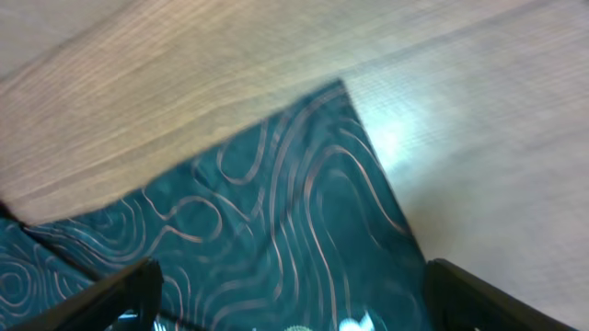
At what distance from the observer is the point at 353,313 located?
0.24 metres

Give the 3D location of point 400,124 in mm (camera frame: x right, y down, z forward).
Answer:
(85, -31, 232)

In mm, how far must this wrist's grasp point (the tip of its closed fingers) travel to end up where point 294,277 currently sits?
170

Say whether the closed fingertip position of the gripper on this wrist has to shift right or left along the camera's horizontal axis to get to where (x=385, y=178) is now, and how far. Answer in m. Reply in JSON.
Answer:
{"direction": "right", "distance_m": 0.073}

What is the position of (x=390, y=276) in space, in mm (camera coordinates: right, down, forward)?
(76, 86, 229)

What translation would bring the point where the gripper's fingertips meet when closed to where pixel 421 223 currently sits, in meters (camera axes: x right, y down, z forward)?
(0.098, 0.010, 0.129)

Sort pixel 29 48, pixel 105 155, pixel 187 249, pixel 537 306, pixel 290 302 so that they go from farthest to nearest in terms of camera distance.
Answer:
pixel 29 48 > pixel 105 155 > pixel 187 249 > pixel 290 302 > pixel 537 306

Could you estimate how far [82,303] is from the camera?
0.06m

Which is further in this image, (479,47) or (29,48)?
(29,48)

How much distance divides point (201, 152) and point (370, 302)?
200 mm

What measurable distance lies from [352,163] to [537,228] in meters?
0.13

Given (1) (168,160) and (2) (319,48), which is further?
(1) (168,160)

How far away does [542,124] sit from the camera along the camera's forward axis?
202 millimetres

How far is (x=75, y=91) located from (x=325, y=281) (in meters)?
0.35

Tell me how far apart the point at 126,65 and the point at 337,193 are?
10.63 inches

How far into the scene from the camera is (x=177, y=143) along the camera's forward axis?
0.985ft

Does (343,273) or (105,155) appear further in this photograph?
(105,155)

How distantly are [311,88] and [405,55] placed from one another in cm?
7.9

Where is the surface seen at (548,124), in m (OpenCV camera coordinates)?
(0.175, -0.027, 0.201)

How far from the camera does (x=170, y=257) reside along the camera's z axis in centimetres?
29.5

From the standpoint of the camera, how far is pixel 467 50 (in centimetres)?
22.0

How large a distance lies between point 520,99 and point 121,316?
0.26 meters

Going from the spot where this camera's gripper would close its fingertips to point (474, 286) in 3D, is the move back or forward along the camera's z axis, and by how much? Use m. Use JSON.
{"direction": "back", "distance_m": 0.024}

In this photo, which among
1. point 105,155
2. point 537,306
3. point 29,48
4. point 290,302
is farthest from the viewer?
point 29,48

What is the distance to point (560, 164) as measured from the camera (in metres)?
0.20

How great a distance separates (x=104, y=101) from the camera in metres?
0.34

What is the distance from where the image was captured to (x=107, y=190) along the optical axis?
0.33 metres
